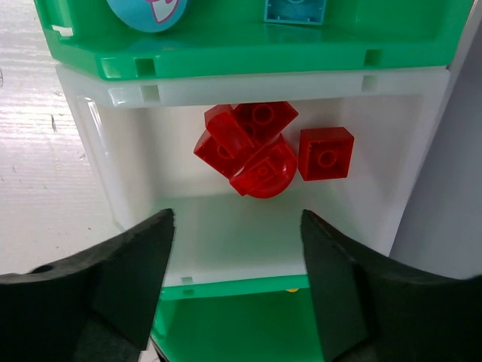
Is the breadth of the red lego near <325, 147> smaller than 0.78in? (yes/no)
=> No.
